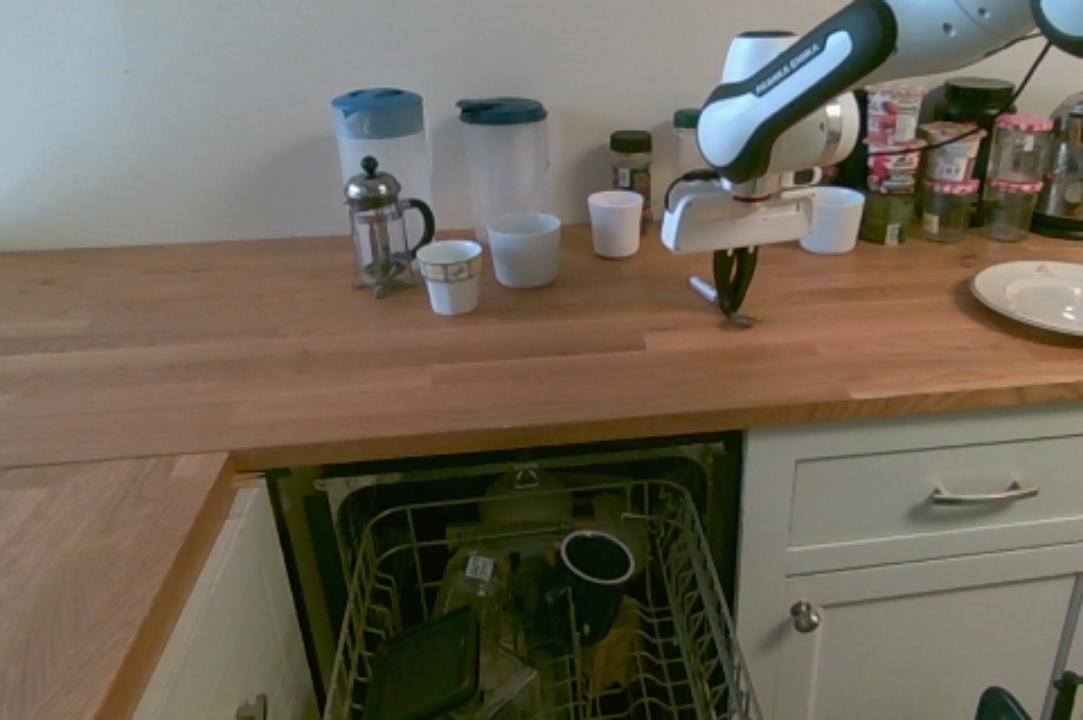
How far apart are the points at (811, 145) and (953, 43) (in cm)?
19.8
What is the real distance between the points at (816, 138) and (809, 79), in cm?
11.6
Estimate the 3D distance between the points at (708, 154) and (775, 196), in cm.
19.1
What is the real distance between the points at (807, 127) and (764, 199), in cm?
16.7
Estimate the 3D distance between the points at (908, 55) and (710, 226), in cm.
35.7
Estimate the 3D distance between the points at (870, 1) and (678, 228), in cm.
36.3
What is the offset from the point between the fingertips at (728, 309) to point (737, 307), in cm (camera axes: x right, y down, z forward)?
1.0, -0.3, -1.1
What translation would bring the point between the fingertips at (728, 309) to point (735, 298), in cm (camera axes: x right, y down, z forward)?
0.8, -1.4, -0.9
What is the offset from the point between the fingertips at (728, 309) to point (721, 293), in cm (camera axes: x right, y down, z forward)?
-1.1, -1.9, -2.8
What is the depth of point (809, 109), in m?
0.814
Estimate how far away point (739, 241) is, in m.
1.088
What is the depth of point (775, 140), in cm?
86.2
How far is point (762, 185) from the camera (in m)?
1.029
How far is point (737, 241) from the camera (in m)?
1.087
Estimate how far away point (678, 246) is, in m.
1.057
